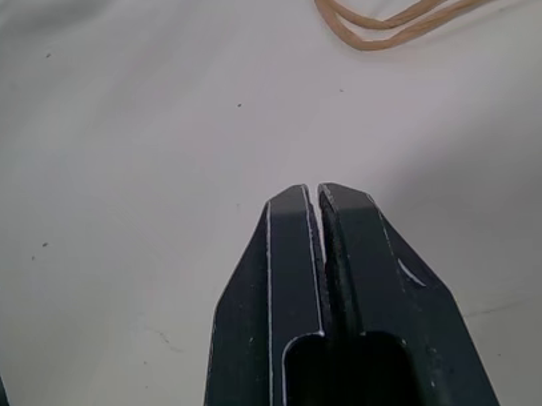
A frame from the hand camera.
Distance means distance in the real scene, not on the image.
The straight-line distance between point <83, 180> and point <328, 60> is 11 cm.
The straight-line distance between point <289, 203> and point <233, 45> is 15 cm.
The straight-line distance between point <35, 224> and point <33, 380> is 6 cm.
Seen from the camera, point <328, 60> lies at a depth of 19 cm.
